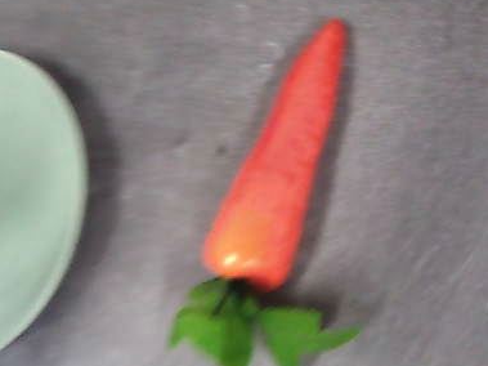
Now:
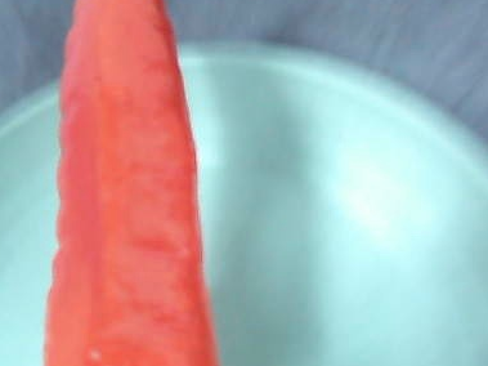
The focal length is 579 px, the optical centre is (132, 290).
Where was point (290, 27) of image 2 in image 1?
[2, 35]
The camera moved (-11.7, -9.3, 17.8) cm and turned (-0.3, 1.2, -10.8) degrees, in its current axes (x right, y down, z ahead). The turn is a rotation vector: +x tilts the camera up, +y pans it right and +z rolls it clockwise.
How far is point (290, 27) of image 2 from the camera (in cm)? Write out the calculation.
In image 1: (2, 35)
Lens distortion: small
With the camera's turn undone = (2, 35) rotated by (0.3, -1.2, 10.8) degrees = (40, 9)
Parallax in x = 40 - 290 = -250 px
Pixels from centre = 40 - 132 = -92 px
Depth = (focal length * move right - pixels from centre * move ahead) / parallax = (579 * (-11.7) - (-92) * 17.8) / (-250) = (-6774.3 - (-1637.6)) / (-250) = -5136.7 / (-250) = 20.5 cm
